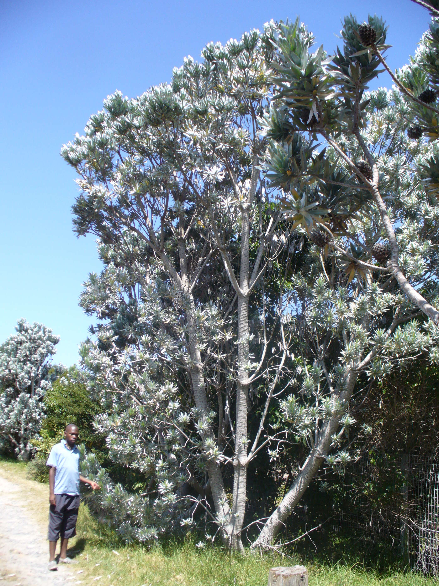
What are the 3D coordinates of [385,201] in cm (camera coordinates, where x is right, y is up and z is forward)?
(236, 130, 569)

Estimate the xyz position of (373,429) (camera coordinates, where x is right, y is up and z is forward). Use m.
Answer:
(2.45, -2.16, 6.36)

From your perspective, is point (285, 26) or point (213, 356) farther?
point (213, 356)

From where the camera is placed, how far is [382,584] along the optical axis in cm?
505

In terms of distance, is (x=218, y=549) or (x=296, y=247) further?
(x=296, y=247)

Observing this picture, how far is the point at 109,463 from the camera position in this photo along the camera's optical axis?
368 inches

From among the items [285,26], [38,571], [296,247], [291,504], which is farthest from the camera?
[296,247]

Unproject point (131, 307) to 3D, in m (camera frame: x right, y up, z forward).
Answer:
(-1.55, -0.26, 7.09)

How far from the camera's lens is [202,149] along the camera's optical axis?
20.0 ft

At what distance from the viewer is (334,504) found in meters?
6.88

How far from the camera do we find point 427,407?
6.09 metres

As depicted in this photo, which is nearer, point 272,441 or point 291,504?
point 291,504

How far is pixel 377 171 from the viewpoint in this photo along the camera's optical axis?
392 centimetres

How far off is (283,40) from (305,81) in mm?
404

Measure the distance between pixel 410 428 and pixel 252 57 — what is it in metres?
6.33

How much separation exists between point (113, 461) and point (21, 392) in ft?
21.9

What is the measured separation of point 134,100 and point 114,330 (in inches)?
158

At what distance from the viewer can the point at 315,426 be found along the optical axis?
226 inches

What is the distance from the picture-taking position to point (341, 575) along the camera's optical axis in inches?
207

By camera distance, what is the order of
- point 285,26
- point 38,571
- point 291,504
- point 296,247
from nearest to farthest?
point 285,26, point 38,571, point 291,504, point 296,247

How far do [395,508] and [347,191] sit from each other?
4826 mm

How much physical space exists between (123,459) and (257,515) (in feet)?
9.48

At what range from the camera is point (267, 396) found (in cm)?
707
